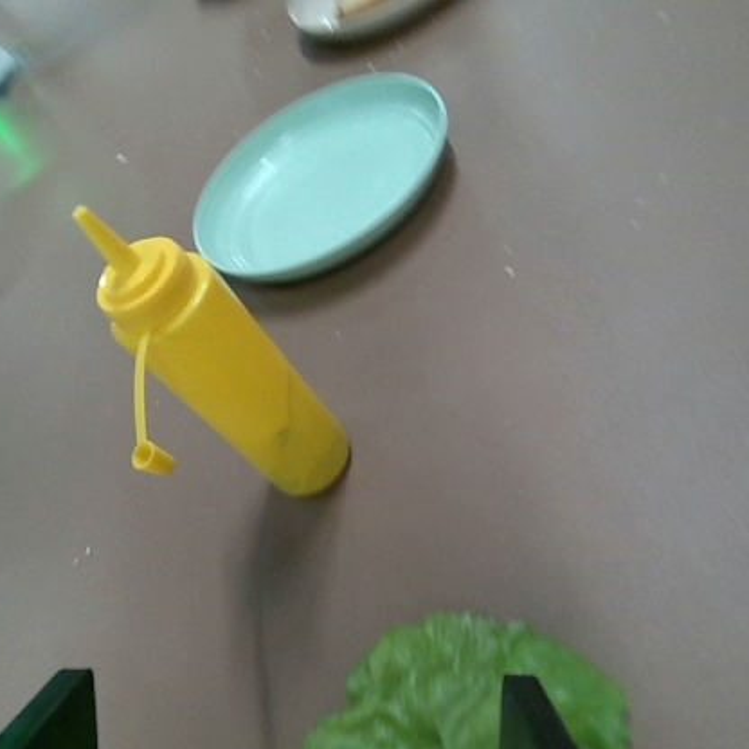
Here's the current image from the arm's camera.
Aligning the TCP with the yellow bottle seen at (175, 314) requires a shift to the left.
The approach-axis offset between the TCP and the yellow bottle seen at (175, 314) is 11.5 cm.
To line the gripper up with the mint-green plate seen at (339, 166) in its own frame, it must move 21.6 cm up.
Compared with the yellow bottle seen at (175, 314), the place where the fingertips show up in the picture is lower.
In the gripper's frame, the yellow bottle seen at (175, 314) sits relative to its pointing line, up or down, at 9.4 cm up.
